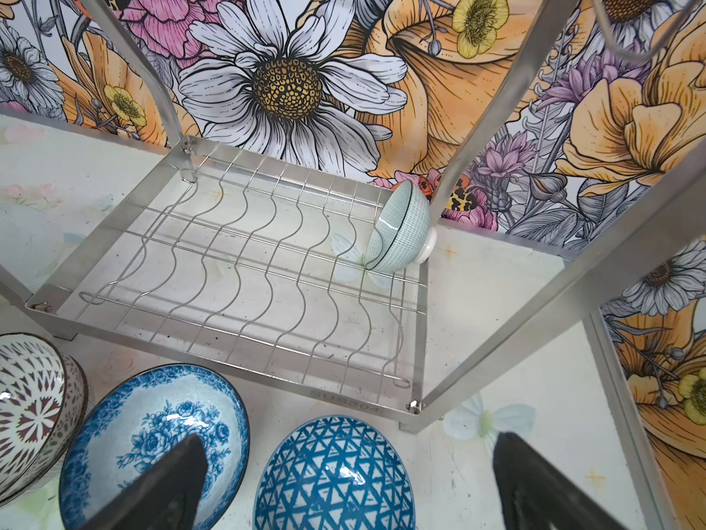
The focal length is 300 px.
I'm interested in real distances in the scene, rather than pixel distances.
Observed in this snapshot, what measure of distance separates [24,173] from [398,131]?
0.553 m

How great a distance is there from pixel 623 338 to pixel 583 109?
0.334 meters

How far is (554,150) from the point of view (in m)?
0.439

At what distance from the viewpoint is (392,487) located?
22.4cm

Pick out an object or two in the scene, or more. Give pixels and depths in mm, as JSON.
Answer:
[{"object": "dish rack", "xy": [256, 275], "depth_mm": 392}, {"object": "pale mint green bowl", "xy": [400, 230], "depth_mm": 316}, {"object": "blue floral bowl", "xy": [154, 436], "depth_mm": 241}, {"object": "blue triangle-patterned bowl", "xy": [333, 477], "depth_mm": 228}]

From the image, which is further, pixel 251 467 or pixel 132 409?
pixel 251 467

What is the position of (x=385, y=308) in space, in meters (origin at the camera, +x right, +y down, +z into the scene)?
(0.043, 0.057, 0.394)

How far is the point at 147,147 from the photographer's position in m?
0.527

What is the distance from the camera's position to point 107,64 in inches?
18.05

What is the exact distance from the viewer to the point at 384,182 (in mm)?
524

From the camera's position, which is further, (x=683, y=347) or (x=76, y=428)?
(x=683, y=347)

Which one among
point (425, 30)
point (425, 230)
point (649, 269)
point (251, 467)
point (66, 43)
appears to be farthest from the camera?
point (66, 43)

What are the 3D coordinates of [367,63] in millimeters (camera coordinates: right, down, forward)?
(18, -244, 399)

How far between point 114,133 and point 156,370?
20.41 inches

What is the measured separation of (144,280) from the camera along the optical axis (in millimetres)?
363

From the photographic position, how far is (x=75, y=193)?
1.406ft

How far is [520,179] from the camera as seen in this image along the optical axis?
0.480 metres

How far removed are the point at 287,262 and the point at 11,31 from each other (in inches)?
20.47
